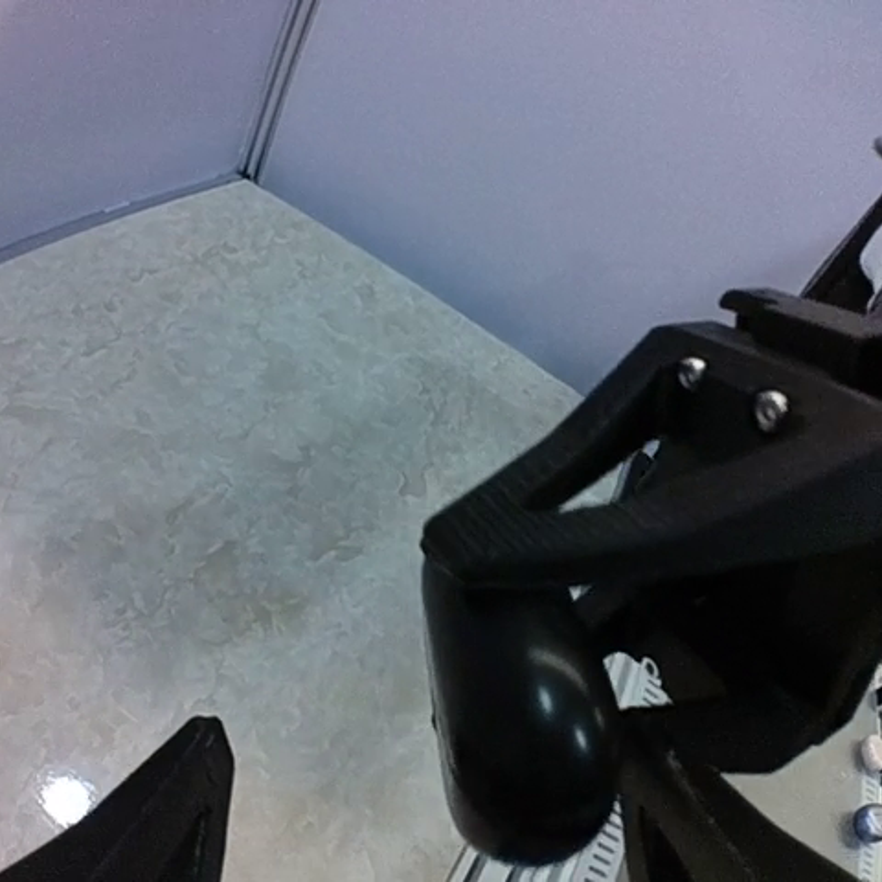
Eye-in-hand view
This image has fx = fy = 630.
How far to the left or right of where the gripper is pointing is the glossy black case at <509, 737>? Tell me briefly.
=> Roughly 1.3 cm to the right.
